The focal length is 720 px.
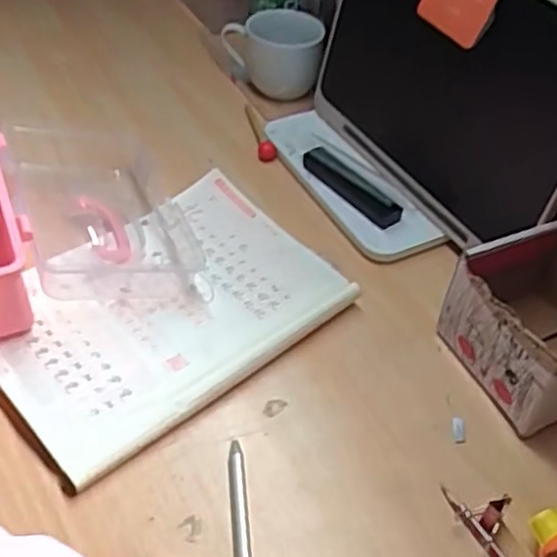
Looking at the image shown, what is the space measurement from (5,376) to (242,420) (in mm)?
161

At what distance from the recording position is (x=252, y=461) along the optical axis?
0.472m

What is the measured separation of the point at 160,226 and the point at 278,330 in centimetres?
14.8

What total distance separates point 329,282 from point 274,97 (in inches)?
12.78

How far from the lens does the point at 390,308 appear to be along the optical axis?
1.884ft

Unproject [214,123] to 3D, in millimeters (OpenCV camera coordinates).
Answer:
(-68, -166, 785)

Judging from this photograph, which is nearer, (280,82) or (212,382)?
(212,382)

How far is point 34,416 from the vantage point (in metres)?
0.475

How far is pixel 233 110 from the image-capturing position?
31.05 inches

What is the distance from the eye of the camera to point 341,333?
0.553 m

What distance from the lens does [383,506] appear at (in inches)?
17.71

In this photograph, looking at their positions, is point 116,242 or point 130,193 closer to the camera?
point 116,242

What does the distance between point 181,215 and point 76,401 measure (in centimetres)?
18.4

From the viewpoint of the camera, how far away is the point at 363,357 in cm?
53.4

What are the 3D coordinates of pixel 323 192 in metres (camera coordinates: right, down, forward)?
(0.042, -0.078, 0.665)

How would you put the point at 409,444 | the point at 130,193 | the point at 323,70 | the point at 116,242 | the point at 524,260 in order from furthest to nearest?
the point at 323,70 → the point at 130,193 → the point at 116,242 → the point at 524,260 → the point at 409,444

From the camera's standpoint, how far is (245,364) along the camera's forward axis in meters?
0.510

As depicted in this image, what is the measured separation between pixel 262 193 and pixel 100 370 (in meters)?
0.257

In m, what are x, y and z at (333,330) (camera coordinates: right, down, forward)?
(0.043, 0.040, 0.553)

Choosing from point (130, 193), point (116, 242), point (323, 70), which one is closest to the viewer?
point (116, 242)

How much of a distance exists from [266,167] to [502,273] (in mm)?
266

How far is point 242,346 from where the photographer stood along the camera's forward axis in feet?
1.699
